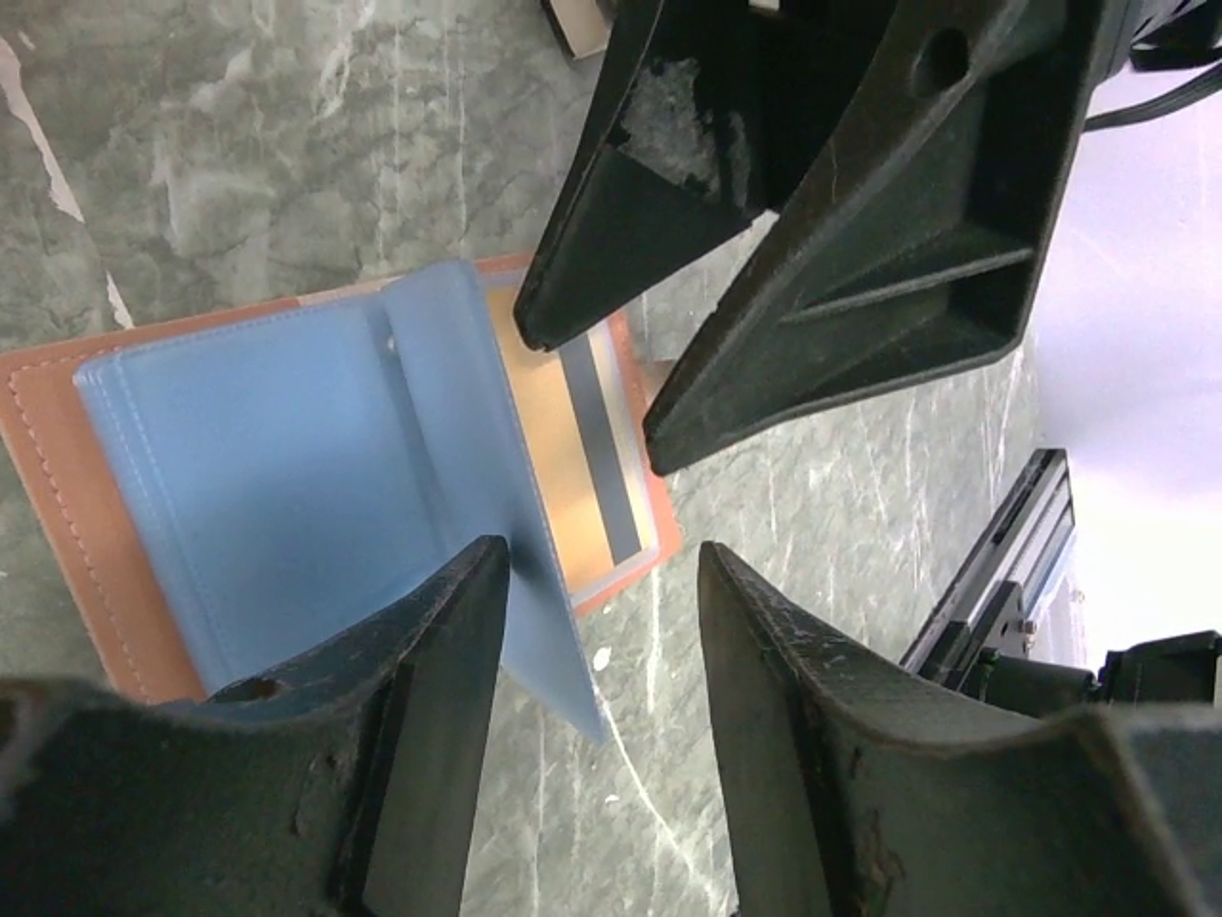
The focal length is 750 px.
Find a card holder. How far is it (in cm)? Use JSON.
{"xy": [308, 457], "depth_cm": 16.0}
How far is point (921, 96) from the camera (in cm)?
11.3
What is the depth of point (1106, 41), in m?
0.11
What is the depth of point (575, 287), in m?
0.18
